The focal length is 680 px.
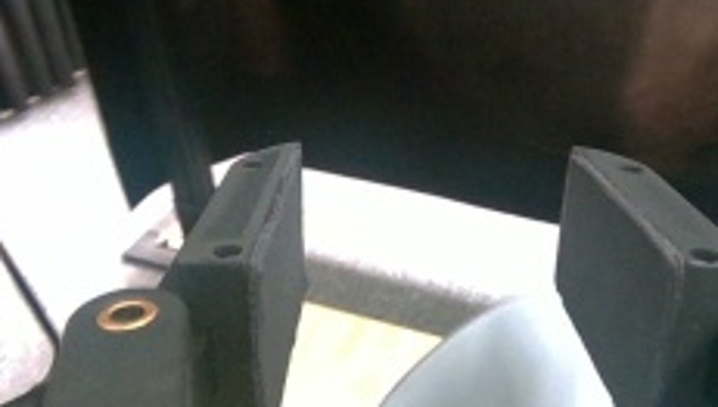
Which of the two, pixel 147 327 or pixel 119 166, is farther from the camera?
pixel 119 166

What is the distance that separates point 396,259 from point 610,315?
1.408 m

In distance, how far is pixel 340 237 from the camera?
62.06 inches

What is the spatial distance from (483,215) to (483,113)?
0.300 metres

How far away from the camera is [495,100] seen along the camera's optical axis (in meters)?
1.361

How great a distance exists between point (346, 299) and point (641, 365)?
1.340 metres

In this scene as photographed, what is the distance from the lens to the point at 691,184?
1288 millimetres

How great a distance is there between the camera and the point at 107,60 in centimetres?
139.5

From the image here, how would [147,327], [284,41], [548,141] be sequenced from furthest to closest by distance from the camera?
[284,41] → [548,141] → [147,327]

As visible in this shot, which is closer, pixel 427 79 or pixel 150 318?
pixel 150 318

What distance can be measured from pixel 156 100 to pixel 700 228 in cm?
150.5

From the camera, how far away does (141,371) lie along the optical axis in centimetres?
6.5

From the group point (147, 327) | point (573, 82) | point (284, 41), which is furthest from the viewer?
point (284, 41)

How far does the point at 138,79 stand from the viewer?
1.452 metres

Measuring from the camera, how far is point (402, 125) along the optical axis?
1495 millimetres

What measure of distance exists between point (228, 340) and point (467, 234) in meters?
1.492

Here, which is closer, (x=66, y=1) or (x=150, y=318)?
(x=150, y=318)

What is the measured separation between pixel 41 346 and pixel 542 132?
1.156 metres

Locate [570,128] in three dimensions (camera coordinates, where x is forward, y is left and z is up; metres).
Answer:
(1.322, -0.418, 0.148)

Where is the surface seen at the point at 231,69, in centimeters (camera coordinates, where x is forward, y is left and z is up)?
(161.4, 30.4, 32.1)

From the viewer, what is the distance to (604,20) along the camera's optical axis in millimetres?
1181

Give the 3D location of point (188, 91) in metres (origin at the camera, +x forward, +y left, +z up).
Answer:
(1.529, 0.386, 0.254)

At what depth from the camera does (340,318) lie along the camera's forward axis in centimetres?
67.7
